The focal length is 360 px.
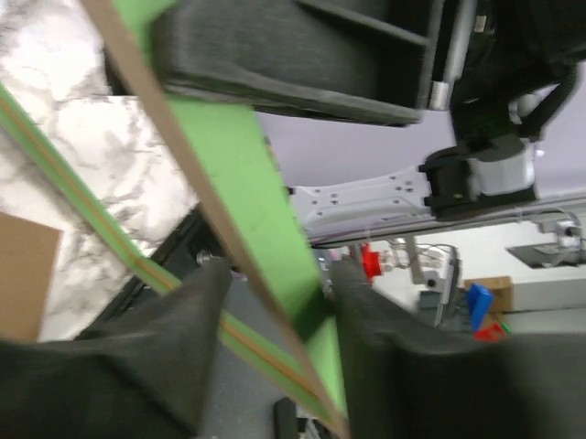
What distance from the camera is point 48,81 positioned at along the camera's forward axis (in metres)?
0.367

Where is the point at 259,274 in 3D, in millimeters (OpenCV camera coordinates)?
(-11, 16, 111)

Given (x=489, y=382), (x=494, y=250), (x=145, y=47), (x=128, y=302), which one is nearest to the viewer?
(x=489, y=382)

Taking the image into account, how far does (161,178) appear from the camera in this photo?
50.4 cm

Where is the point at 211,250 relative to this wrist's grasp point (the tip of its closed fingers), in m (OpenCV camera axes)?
(-0.128, 0.024, 0.427)

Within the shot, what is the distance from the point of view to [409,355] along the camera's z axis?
0.210ft

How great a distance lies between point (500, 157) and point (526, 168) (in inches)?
2.03

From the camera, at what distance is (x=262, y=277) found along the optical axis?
112 mm

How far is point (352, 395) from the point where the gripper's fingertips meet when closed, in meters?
0.055

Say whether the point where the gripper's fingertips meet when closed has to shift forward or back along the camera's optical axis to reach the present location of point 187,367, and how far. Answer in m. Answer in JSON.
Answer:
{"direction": "back", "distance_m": 0.045}

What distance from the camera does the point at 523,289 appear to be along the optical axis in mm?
2913

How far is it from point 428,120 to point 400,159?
0.340 feet

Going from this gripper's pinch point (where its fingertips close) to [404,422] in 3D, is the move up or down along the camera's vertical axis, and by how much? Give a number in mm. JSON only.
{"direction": "down", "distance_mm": 21}

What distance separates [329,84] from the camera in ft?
0.326

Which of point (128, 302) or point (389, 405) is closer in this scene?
point (389, 405)

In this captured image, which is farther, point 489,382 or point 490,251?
point 490,251

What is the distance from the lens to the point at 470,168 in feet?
1.504

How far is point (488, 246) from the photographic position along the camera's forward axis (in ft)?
9.108

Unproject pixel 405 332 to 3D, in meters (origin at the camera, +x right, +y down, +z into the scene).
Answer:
(0.023, 0.023, 0.076)

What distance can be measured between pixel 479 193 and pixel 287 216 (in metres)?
0.416

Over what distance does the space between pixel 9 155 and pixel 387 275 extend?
1.508m

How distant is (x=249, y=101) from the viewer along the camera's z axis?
0.295 feet

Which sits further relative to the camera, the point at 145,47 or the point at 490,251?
the point at 490,251

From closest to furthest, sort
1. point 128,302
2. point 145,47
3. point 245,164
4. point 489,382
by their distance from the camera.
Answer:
point 489,382 < point 145,47 < point 245,164 < point 128,302

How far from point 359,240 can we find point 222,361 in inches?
18.44

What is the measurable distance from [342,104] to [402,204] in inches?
16.55

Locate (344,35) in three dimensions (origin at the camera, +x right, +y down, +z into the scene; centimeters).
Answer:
(1.4, -5.3, 10.0)
